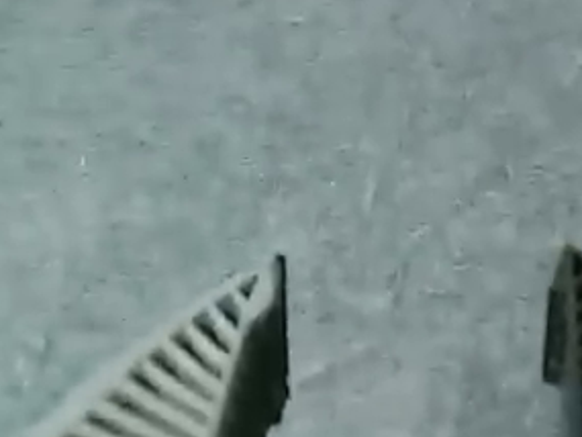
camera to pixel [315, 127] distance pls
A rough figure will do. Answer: 0.45 m
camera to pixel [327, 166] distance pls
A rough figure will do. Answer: 0.44 m
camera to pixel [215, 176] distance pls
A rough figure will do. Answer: 0.44 m
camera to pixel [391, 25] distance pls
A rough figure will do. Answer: 0.50 m
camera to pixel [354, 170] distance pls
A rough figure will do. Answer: 0.43 m
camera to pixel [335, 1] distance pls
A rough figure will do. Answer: 0.52 m
